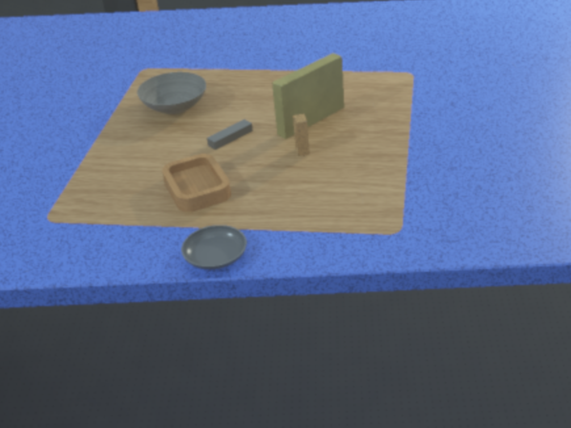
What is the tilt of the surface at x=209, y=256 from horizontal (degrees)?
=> approximately 0°
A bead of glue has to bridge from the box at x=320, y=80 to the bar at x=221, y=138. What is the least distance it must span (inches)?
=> approximately 1.4 inches
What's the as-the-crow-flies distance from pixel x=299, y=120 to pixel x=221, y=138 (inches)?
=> approximately 4.6 inches
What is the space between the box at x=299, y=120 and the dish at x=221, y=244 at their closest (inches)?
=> approximately 6.7 inches
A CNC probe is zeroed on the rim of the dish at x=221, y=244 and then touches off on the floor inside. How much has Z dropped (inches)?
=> approximately 0.4 inches
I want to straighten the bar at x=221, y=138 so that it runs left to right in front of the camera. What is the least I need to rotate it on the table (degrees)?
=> approximately 41°
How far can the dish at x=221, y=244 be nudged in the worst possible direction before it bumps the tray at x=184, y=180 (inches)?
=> approximately 2.0 inches
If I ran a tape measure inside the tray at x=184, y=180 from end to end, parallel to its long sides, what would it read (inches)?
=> approximately 2.8 inches
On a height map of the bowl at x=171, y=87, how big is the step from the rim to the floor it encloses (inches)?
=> approximately 1.1 inches
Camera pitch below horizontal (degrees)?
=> approximately 37°
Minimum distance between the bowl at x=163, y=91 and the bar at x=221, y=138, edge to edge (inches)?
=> approximately 2.8 inches
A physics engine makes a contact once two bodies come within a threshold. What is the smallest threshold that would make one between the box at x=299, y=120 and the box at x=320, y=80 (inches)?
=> approximately 1.0 inches
